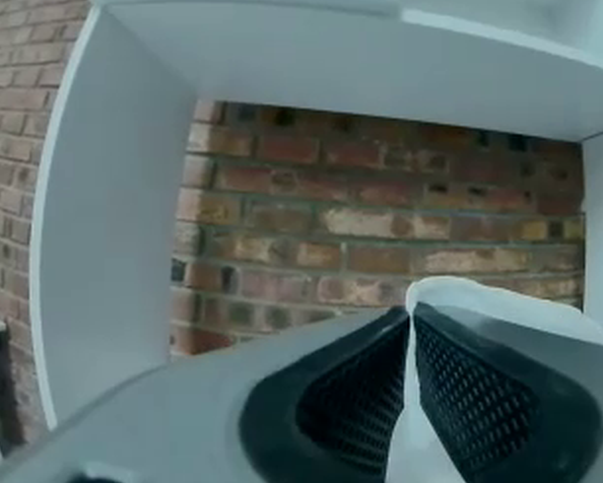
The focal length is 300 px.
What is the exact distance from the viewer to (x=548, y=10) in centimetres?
33.4

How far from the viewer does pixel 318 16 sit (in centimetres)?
20.4

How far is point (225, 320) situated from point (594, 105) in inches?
26.06

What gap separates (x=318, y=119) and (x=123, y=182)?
319 millimetres

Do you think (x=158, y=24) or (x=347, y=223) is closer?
(x=158, y=24)

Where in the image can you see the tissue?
(513, 310)

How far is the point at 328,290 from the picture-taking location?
0.52 metres

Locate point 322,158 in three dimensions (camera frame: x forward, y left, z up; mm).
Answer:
(501, -32, 140)

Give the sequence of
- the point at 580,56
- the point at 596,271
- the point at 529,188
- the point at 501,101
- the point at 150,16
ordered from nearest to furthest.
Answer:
the point at 580,56
the point at 150,16
the point at 501,101
the point at 596,271
the point at 529,188

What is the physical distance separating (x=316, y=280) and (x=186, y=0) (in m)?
0.43

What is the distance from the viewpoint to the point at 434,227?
0.48 metres

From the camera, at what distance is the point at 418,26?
0.19m

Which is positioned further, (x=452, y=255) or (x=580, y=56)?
(x=452, y=255)

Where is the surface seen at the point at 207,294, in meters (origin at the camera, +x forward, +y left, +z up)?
(0.552, 0.163, -0.095)

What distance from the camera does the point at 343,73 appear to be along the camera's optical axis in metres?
0.30

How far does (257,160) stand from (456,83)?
35.6 cm

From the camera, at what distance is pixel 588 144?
339mm

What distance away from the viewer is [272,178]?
1.697 feet
